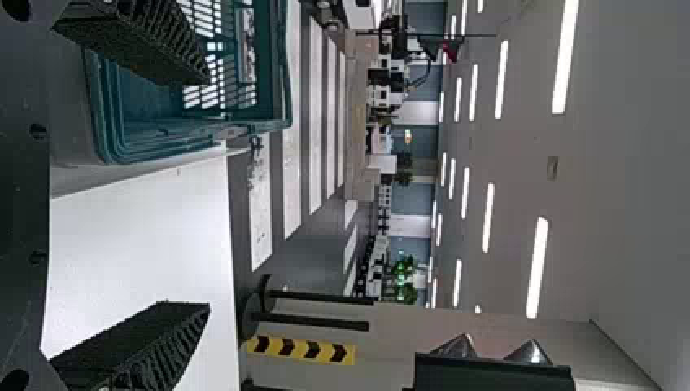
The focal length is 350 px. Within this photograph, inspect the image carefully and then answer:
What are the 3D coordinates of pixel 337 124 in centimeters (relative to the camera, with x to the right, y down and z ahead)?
(-12.0, -110.4, 563.8)

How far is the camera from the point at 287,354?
2.501 m

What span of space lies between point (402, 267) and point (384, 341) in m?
8.335

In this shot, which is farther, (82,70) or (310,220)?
(310,220)

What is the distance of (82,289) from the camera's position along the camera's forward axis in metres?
0.347

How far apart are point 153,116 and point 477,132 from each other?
25.665 feet

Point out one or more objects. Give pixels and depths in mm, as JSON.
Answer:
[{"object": "crate", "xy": [196, 136], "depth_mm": 261}]

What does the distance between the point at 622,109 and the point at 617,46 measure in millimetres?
541

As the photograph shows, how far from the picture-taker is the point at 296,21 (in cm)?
333.9

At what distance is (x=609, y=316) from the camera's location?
8.762ft

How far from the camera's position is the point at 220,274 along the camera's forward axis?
623mm

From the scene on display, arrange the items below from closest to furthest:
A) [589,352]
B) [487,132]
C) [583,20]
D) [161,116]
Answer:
[161,116] < [589,352] < [583,20] < [487,132]

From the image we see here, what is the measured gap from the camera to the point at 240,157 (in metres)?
2.334

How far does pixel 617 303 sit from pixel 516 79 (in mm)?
3626

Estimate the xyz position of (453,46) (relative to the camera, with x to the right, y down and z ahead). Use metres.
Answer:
(1.828, -2.497, 5.948)

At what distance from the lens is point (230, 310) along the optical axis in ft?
2.187

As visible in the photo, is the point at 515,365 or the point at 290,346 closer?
the point at 515,365

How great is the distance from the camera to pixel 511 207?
5.117 metres
